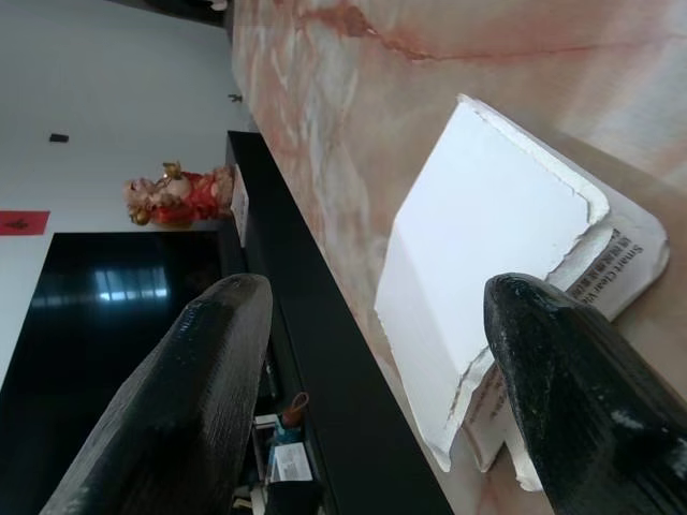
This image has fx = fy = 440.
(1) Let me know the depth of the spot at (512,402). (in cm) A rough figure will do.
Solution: It's roughly 9 cm from the lens.
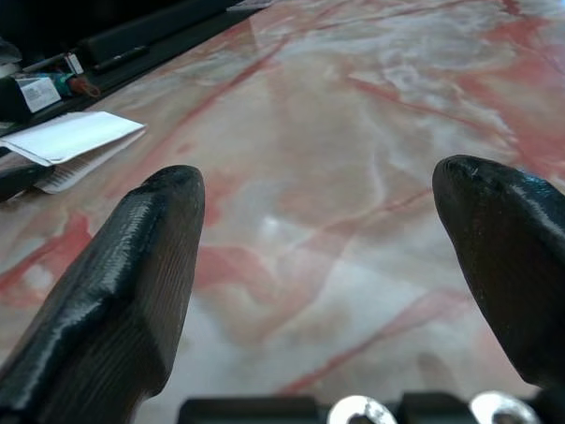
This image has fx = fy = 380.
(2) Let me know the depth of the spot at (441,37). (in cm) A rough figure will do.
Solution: It's roughly 33 cm from the lens.
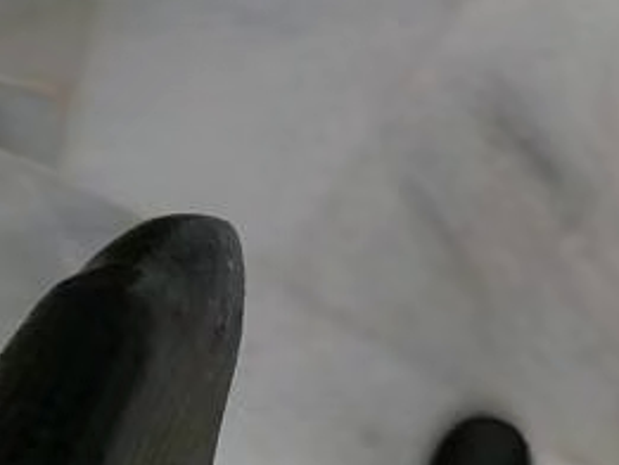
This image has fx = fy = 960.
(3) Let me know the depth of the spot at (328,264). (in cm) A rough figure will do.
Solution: It's roughly 67 cm from the lens.
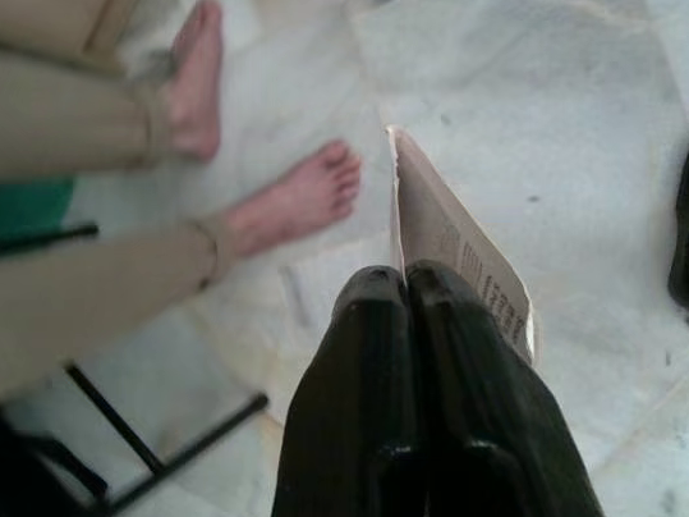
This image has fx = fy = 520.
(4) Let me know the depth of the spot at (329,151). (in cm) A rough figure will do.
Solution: It's roughly 69 cm from the lens.
